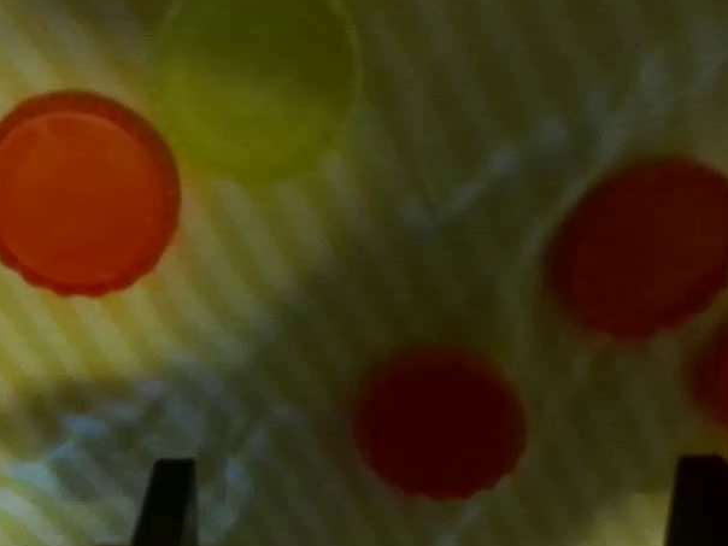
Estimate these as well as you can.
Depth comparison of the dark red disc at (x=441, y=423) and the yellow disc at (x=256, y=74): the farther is the dark red disc.
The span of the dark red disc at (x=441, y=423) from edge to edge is three centimetres.
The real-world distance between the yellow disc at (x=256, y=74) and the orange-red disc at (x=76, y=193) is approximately three centimetres.
